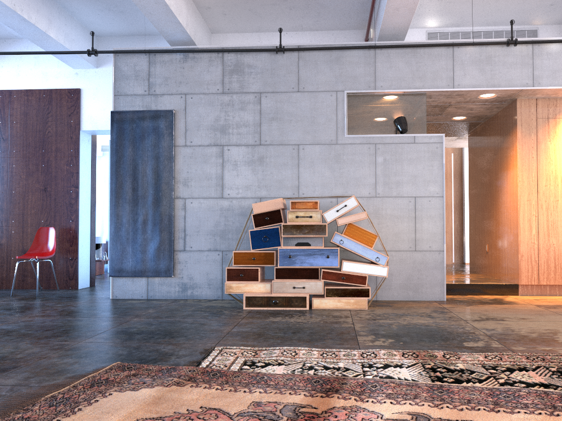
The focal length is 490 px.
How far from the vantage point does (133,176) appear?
645 centimetres

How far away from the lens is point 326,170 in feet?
20.8

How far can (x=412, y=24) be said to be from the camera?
7.22 metres

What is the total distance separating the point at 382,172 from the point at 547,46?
2638 mm

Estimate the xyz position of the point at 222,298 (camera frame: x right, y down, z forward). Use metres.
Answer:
(-1.04, 1.02, 6.37)

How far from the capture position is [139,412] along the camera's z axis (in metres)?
2.27

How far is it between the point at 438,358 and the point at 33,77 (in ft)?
24.7

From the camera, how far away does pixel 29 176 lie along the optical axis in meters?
7.62

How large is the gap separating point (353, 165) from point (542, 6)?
3456 mm

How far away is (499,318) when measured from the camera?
4917 millimetres

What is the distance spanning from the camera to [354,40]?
24.3 feet

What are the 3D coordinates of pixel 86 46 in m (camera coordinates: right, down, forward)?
(-3.24, -2.63, 7.33)

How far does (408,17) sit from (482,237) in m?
4.03

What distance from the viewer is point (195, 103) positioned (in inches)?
254

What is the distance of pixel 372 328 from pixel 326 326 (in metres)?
0.42

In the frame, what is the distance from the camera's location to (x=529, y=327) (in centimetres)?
443

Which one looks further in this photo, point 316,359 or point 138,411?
point 316,359

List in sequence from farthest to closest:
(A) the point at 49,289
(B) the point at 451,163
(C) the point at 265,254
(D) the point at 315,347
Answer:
(B) the point at 451,163 > (A) the point at 49,289 > (C) the point at 265,254 > (D) the point at 315,347

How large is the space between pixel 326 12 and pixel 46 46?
154 inches

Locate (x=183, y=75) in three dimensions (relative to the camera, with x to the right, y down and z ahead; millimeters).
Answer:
(-1584, -1938, 6478)

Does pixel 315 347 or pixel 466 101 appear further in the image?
pixel 466 101

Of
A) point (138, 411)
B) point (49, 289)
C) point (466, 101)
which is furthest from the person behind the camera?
point (49, 289)

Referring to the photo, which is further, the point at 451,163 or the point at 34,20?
the point at 451,163
